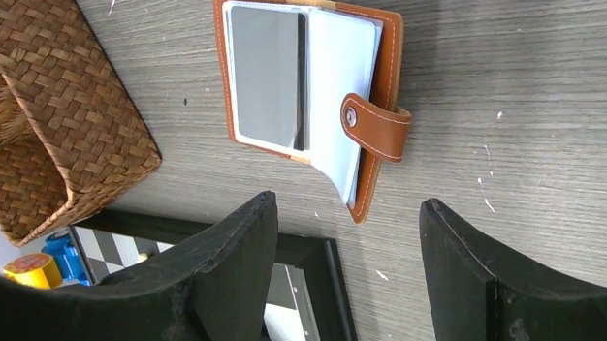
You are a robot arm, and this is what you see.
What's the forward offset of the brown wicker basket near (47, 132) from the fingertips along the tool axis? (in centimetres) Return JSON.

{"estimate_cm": 12.6}

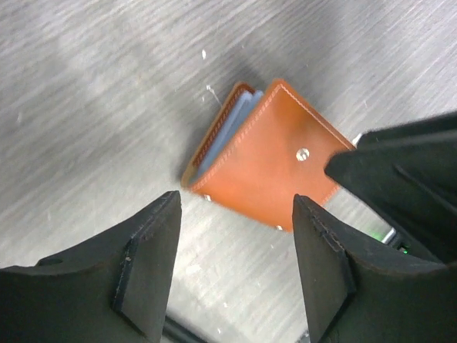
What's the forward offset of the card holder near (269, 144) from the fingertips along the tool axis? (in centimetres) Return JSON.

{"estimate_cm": 4.7}

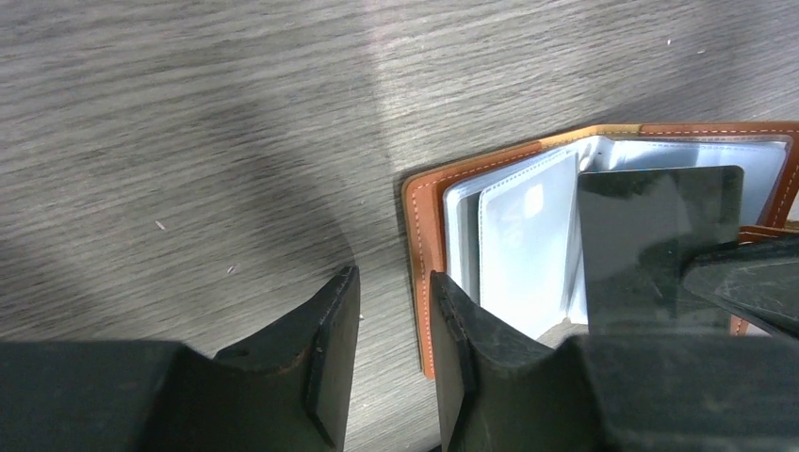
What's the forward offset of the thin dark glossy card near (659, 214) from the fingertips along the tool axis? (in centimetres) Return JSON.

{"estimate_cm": 2.4}

